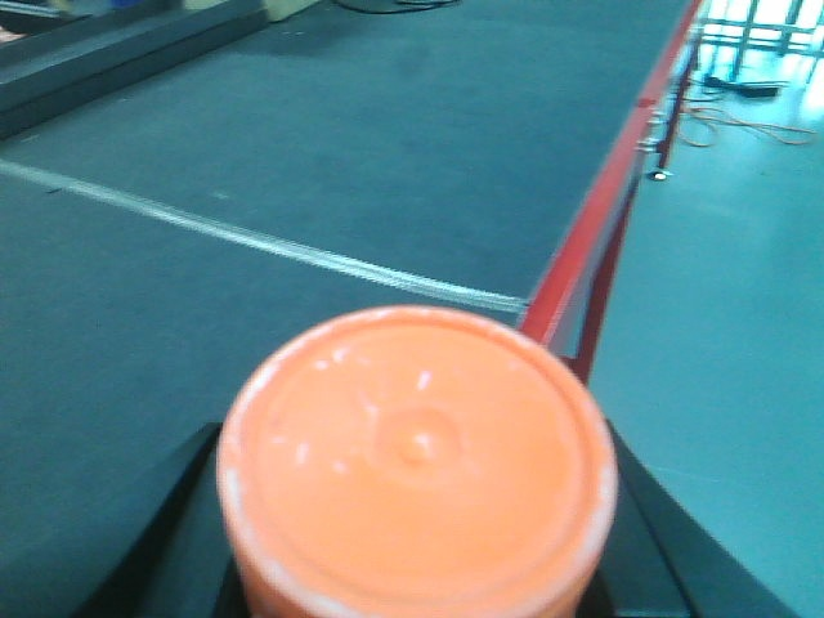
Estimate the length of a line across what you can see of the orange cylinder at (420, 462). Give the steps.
True size ≈ 5.4 cm
Endpoints: (218, 462), (614, 462)
Size in pixels = 614 − 218 = 396 px
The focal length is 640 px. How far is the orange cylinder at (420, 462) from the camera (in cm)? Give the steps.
Depth = focal length × true size / size in pixels = 640 × 5.4 / 396 = 8.7 cm
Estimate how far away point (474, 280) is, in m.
0.677
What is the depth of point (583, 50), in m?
1.254
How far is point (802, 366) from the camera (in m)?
1.689
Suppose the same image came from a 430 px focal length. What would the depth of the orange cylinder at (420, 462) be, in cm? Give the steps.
Depth = focal length × true size / size in pixels = 430 × 5.4 / 396 = 5.9 cm
